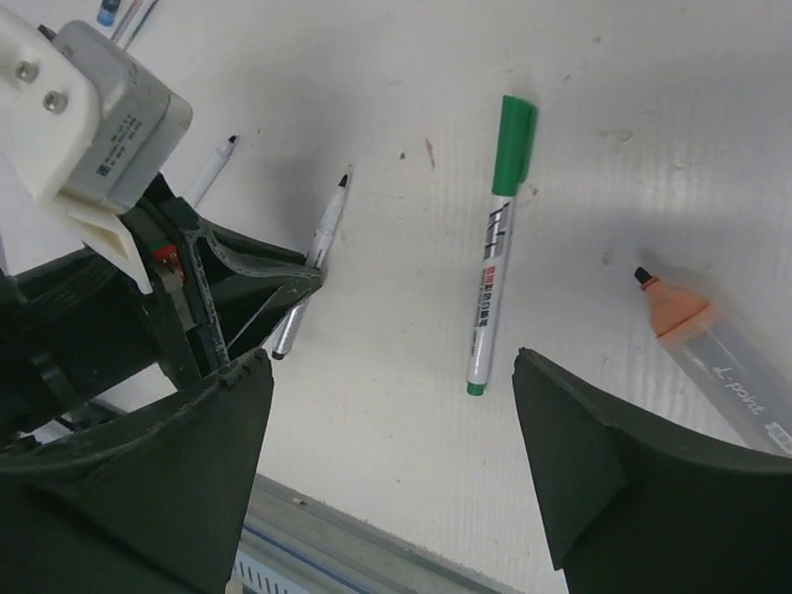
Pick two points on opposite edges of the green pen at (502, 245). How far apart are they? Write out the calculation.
Real size ≈ 13.9 cm
Endpoints: (483, 394), (521, 99)
Size in the image = √((521 - 483)² + (394 - 99)²) = 297 px
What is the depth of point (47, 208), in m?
0.133
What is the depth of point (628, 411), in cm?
9.4
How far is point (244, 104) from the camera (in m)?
0.304
